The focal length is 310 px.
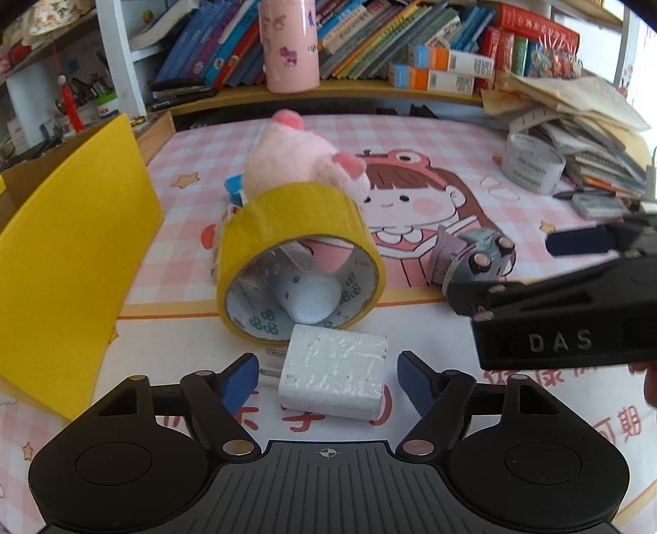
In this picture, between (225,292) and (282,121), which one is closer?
(225,292)

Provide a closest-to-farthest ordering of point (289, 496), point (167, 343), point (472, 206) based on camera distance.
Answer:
point (289, 496) < point (167, 343) < point (472, 206)

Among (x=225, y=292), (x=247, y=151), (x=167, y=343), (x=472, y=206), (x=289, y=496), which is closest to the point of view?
(x=289, y=496)

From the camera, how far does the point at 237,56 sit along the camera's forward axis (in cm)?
41.2

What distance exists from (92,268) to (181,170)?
0.707 ft

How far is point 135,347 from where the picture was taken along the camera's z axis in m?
0.179

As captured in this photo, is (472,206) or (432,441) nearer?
(432,441)

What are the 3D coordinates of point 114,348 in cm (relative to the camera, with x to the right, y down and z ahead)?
(-15.5, 4.7, 17.7)

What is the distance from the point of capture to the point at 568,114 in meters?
0.272

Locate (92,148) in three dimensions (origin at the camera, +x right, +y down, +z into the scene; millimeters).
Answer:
(-167, -94, 151)

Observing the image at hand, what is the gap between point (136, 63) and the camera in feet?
1.148

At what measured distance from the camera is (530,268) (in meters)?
0.216

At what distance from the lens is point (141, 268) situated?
227mm

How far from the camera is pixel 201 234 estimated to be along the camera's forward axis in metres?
0.250

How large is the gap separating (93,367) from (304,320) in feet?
0.504

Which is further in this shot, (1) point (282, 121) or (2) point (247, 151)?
(2) point (247, 151)

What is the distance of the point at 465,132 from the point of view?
0.397 metres

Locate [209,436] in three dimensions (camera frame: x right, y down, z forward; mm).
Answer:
(-28, 36, 62)

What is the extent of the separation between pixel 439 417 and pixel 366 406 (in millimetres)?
65

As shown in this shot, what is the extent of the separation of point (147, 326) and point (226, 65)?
0.482 metres

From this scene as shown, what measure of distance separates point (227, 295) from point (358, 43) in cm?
50.0

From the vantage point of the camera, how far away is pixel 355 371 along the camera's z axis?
0.455ft

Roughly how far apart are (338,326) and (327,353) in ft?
0.104
